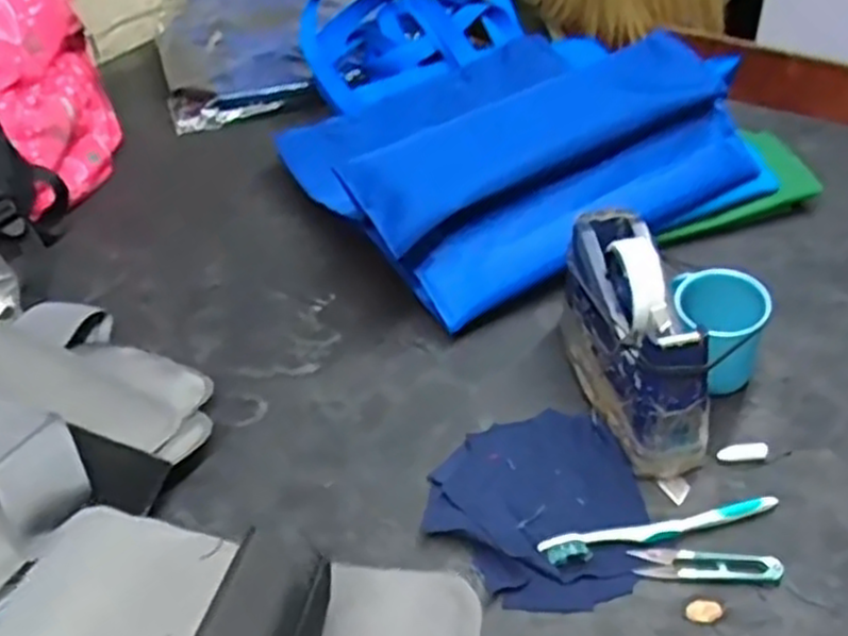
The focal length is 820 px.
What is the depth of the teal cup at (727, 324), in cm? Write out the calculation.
Edges: (721, 267), (721, 395)
Physical span parallel to the image plane ≈ 10.5 cm
Span in pixels = 395 - 267 = 128 px
Distance = focal length × physical span / span in pixels = 820 × 10.5 / 128 = 67.3 cm
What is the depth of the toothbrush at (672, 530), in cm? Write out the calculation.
Edges: (542, 552), (778, 500)
Physical span parallel to the image plane ≈ 17.1 cm
Span in pixels = √((778 - 542)² + (552 - 500)²) = 242 px
Distance = focal length × physical span / span in pixels = 820 × 17.1 / 242 = 57.9 cm
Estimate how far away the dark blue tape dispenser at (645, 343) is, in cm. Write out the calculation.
Edges: (575, 224), (701, 465)
Physical span parallel to the image plane ≈ 21.5 cm
Span in pixels = √((701 - 575)² + (465 - 224)²) = 272 px
Distance = focal length × physical span / span in pixels = 820 × 21.5 / 272 = 64.8 cm
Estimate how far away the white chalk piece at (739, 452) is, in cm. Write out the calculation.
Edges: (716, 455), (768, 451)
Physical span parallel to the image plane ≈ 4.1 cm
Span in pixels = √((768 - 716)² + (455 - 451)²) = 52 px
Distance = focal length × physical span / span in pixels = 820 × 4.1 / 52 = 64.7 cm
